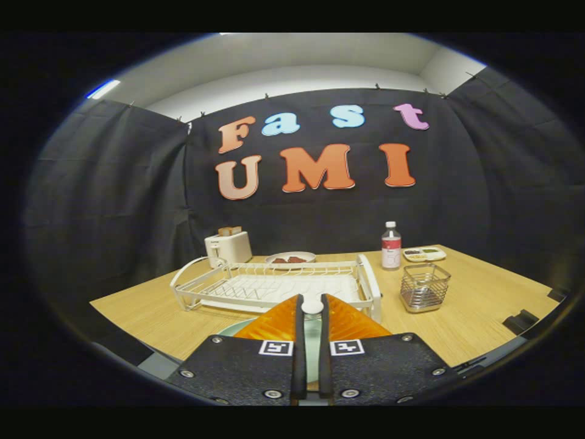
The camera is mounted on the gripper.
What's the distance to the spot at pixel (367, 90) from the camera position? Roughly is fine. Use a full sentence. The photo places the spot at pixel (367, 90) at a depth of 82 cm.
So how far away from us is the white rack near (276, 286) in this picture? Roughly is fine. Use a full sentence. Along the camera's viewing axis, the white rack near (276, 286) is 55 cm out.
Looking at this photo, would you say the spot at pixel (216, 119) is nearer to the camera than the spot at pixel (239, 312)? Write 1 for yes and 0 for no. 0
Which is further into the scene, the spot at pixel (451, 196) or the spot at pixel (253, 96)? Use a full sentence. In terms of distance to the camera, between the spot at pixel (451, 196) and the spot at pixel (253, 96) the larger belongs to the spot at pixel (253, 96).
